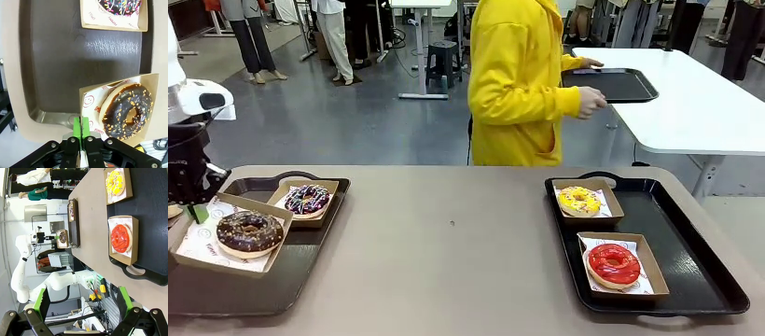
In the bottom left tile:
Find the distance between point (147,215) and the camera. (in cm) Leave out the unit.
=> 30.9
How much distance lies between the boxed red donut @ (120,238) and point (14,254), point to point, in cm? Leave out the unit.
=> 429.6
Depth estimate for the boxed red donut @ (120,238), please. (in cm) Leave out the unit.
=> 38.4
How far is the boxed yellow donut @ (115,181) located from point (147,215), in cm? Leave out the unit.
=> 15.8
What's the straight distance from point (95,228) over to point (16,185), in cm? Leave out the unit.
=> 444.9
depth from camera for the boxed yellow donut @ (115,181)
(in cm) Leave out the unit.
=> 36.6
